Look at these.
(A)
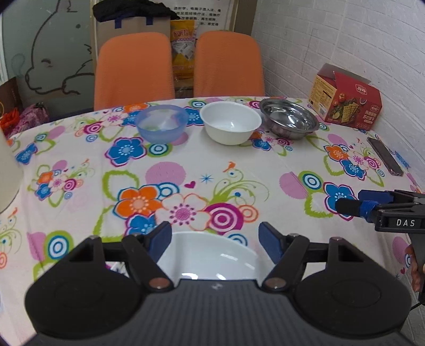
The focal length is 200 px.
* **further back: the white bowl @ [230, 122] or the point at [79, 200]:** white bowl @ [230, 122]
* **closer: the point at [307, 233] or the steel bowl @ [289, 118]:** point at [307, 233]
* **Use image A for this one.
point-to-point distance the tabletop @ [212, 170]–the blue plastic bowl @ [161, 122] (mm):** 153
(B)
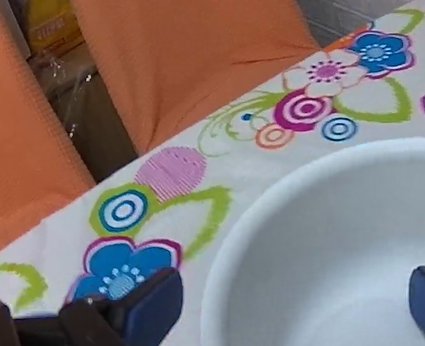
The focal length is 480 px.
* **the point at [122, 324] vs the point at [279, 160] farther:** point at [279, 160]
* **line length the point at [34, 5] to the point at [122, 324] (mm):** 1031
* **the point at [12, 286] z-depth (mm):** 331
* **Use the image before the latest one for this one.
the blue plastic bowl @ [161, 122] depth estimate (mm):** 376
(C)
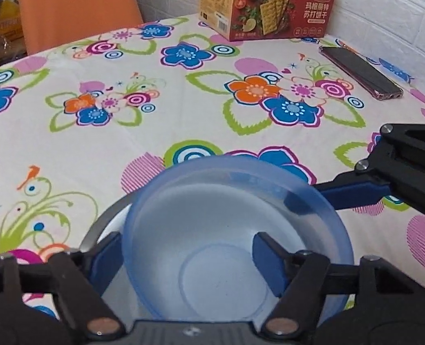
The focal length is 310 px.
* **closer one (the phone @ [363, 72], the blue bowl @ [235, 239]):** blue bowl
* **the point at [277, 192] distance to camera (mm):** 156
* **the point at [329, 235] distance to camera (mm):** 146
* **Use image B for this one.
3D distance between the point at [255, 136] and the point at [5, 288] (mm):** 229
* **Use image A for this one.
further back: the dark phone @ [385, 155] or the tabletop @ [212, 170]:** dark phone
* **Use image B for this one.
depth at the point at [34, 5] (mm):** 973
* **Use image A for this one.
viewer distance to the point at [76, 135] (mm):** 349
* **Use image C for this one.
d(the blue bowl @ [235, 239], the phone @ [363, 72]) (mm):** 425
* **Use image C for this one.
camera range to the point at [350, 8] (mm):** 501
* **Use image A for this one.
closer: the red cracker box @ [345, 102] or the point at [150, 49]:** red cracker box @ [345, 102]
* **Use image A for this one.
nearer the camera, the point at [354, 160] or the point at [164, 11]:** point at [354, 160]
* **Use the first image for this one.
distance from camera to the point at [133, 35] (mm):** 644
